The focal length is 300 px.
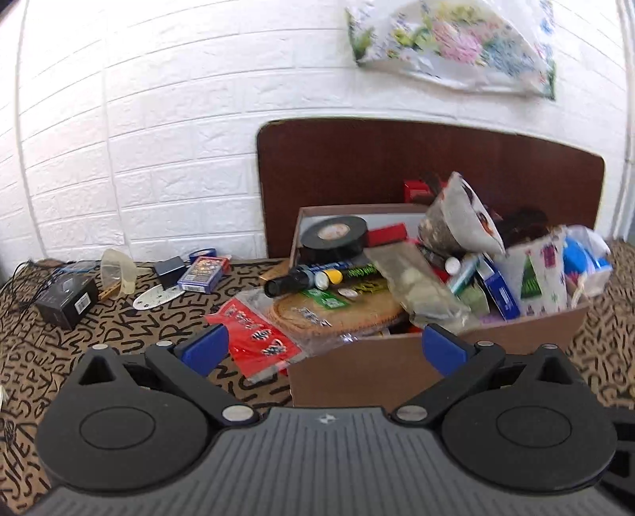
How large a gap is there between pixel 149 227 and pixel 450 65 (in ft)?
1.973

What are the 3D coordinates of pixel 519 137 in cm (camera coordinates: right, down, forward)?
(35.3, -21.9, 42.9)

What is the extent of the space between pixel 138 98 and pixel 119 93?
4.6 cm

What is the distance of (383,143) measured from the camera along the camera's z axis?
1.428ft

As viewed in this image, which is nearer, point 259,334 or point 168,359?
point 168,359

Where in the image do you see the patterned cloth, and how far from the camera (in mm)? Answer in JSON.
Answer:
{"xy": [119, 326], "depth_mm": 323}

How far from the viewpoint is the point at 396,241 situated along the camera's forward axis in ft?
1.029

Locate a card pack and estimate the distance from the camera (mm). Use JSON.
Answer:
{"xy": [204, 272], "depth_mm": 419}

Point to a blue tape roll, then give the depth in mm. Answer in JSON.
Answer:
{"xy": [203, 252], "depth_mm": 498}

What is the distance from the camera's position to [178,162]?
0.439 metres

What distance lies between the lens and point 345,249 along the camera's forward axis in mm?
277

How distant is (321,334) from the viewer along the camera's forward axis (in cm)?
16.0

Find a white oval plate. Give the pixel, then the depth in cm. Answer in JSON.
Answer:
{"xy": [157, 296], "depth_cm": 39.1}

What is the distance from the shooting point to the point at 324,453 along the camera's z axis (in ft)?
0.156

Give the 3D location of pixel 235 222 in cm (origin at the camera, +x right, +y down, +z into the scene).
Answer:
(-16.0, -5.9, 49.6)

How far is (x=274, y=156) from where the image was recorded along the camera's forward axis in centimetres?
43.7

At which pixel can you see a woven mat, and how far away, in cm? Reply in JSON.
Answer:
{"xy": [330, 314], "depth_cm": 18.3}

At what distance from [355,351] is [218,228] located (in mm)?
395

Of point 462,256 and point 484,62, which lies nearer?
point 462,256

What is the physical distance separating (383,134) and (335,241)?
0.242 meters

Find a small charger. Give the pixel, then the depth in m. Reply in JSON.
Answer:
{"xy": [169, 266], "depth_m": 0.423}

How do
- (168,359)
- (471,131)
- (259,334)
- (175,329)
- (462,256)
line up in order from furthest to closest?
1. (471,131)
2. (175,329)
3. (462,256)
4. (259,334)
5. (168,359)

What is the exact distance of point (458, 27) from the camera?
322 millimetres
